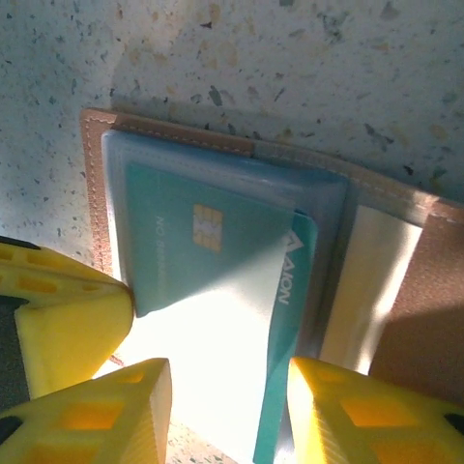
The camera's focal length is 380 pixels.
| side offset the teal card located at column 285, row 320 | Right by 1.3 cm. |
